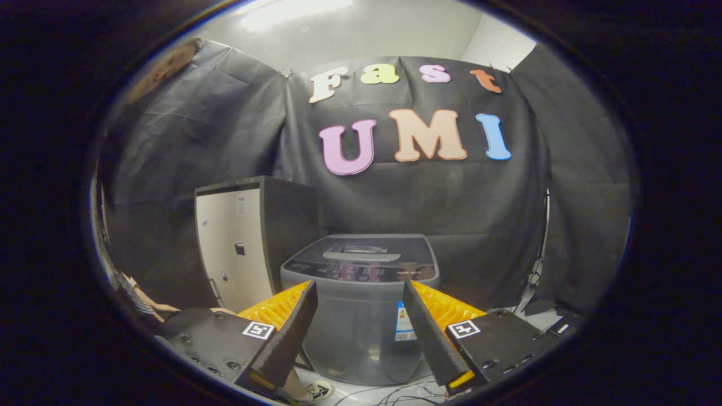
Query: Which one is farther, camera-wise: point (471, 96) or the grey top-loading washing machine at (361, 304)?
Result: point (471, 96)
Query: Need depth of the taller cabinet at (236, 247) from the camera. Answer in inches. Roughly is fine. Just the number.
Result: 15
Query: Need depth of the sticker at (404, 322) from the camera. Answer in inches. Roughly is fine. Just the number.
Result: 12
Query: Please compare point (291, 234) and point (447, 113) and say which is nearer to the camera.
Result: point (291, 234)
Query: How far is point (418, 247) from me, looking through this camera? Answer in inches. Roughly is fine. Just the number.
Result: 20
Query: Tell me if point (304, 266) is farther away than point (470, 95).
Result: Nope.
